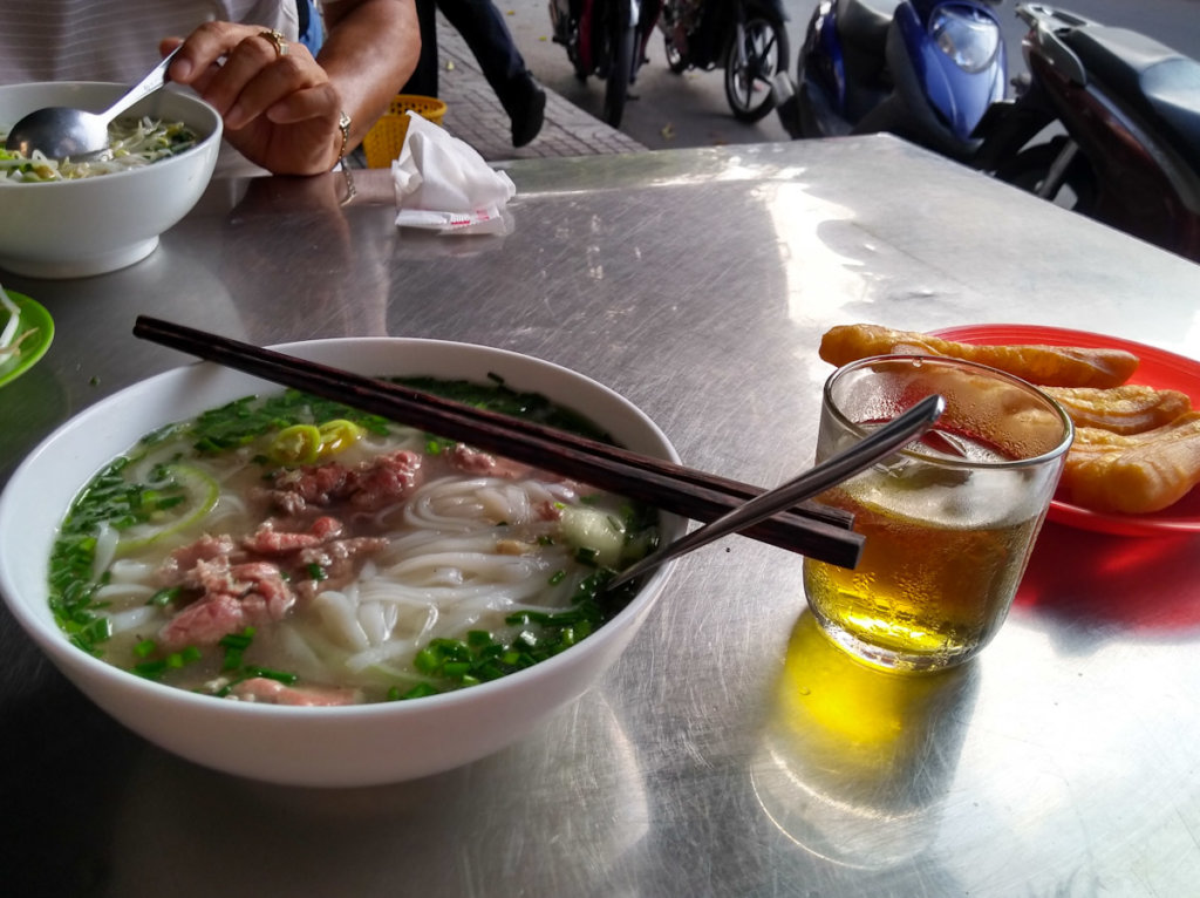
**Question:** Work out how far the crumpled tissue paper is from the camera's viewpoint. A rough figure will do. Tell me briefly.
**Answer:** Estimated at 77 cm.

**Question:** What depth does the camera see the fried dough stick at column 991, row 355 at? A rough figure will do. Tell me briefly.
**Answer:** Somewhere near 53 cm.

**Question:** Need depth of the metal spoon at column 800, row 484 from the camera. A rough figure will do. Tell me briefly.
**Answer:** I'd estimate 37 cm.

**Question:** Of pixel column 390, row 555 and pixel column 75, row 232, which is a longer way from the camera? Tell me briefly.
**Answer:** Farther: pixel column 75, row 232

**Question:** From the camera, how far is pixel column 659, row 177? A rough figure will do. Tell me briefly.
**Answer:** About 86 cm from the camera.

